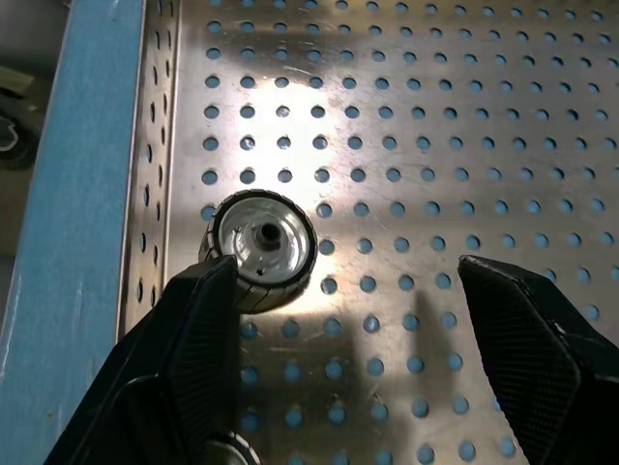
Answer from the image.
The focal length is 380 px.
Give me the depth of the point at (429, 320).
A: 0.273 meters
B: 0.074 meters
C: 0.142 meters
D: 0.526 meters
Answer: C
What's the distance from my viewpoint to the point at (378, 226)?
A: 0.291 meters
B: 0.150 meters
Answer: B
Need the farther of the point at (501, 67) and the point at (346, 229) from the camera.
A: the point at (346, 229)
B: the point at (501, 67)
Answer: B
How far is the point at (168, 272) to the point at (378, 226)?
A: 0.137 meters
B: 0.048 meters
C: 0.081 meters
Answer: C
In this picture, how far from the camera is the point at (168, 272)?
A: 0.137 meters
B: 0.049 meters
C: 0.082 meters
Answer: A
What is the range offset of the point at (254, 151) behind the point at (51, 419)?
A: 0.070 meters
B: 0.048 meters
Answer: B
